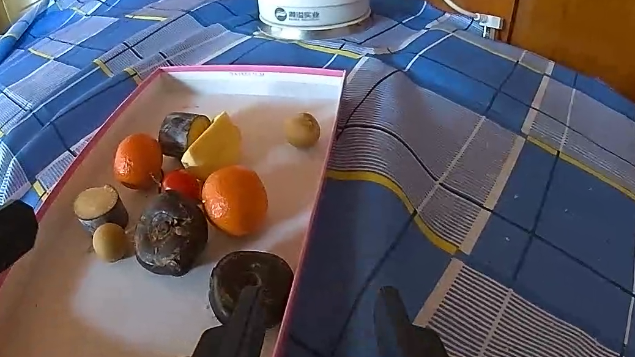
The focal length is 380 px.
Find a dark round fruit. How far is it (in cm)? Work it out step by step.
Position in the image: (237, 272)
Opposite edges: (209, 284), (289, 292)
Size in pixels = sqrt((289 - 209)^2 + (292 - 284)^2) = 80 px
Physical size ≈ 3.9 cm
Depth = focal length * physical size / size in pixels = 380 * 3.9 / 80 = 18.5 cm
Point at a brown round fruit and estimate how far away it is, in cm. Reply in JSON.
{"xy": [301, 129], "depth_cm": 26.8}
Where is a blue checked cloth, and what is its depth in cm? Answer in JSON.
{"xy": [546, 222], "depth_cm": 23.8}
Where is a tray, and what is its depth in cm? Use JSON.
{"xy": [63, 316], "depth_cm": 18.5}
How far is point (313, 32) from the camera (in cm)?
42.6
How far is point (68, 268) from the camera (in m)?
0.210
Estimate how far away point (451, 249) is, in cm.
22.3
